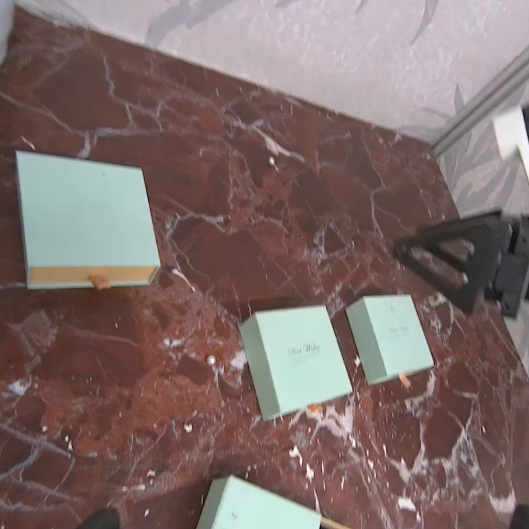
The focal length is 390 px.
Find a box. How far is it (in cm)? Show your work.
Position in the image: (89, 241)
Endpoints: (86, 161), (92, 286)
Span in the image = sqrt((92 - 86)**2 + (286 - 161)**2) = 125 px
Real span ~ 9.9 cm
Depth = focal length * real span / span in the image = 390 * 9.9 / 125 = 30.9 cm
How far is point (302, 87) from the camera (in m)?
0.63
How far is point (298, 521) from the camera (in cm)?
31.8
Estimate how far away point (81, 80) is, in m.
0.39
